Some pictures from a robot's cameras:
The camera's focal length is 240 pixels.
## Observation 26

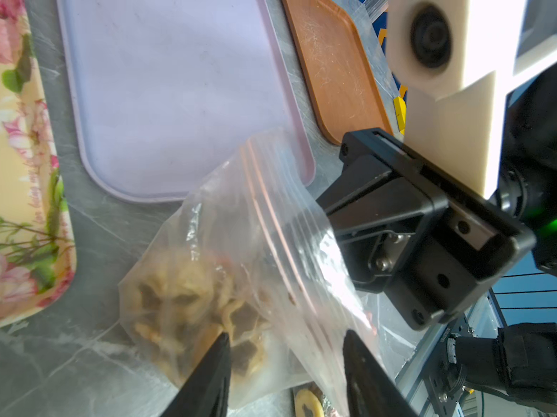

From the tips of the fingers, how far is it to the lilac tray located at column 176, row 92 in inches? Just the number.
8.6

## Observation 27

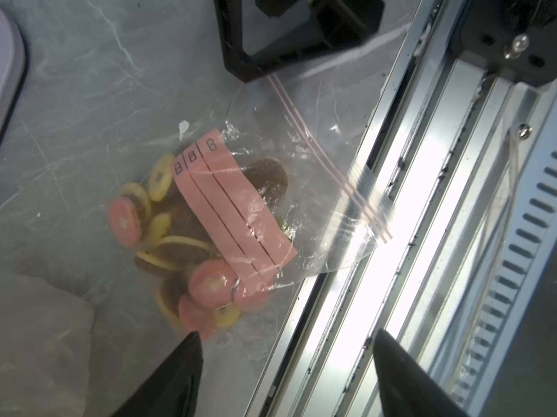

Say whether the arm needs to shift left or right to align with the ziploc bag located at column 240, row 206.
left

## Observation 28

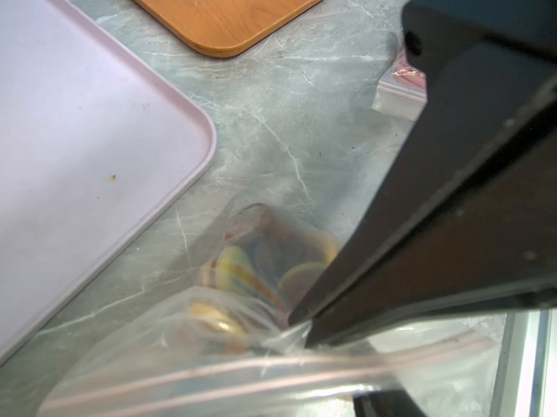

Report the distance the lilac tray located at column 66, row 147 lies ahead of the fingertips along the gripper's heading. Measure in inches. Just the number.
3.8

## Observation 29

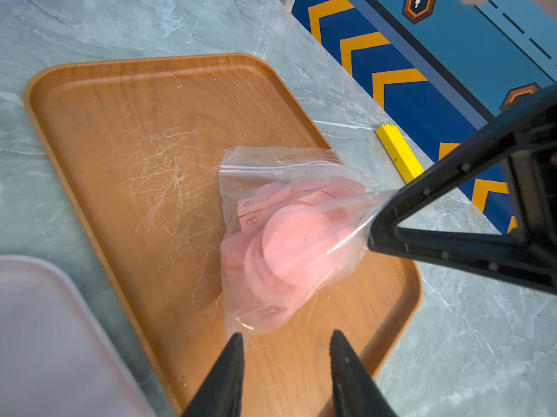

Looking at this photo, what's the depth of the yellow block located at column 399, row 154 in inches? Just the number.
12.4

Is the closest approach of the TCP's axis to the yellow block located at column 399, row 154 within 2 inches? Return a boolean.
false

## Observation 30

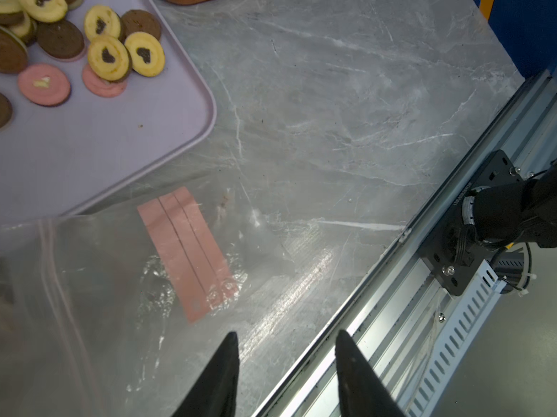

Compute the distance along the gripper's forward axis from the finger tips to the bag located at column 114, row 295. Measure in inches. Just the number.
2.9

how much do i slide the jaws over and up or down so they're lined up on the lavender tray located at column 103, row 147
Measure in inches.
5.9 to the left / 1.7 up

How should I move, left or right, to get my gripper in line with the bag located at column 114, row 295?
left

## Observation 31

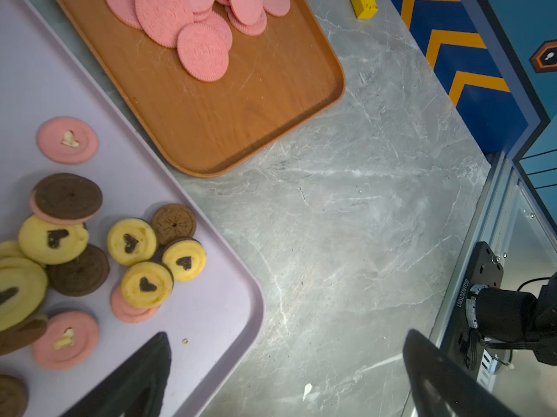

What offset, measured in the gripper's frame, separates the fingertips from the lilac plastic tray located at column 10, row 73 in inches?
7.1 to the left / 3.6 up / 4.5 forward

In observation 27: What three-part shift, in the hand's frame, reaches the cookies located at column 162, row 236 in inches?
3.0 to the left / 0.3 up / 2.4 forward

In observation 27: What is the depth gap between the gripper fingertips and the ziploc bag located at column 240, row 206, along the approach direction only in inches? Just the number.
2.4

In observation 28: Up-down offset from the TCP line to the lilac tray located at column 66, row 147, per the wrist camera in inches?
2.0 up

